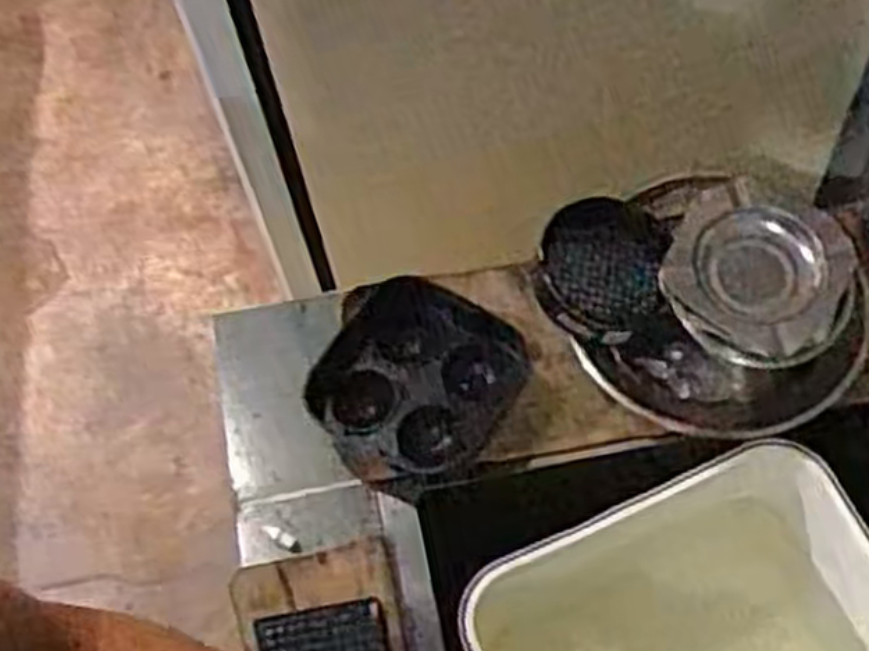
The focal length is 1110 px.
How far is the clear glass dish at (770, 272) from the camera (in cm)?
74.7
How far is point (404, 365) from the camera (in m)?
0.755
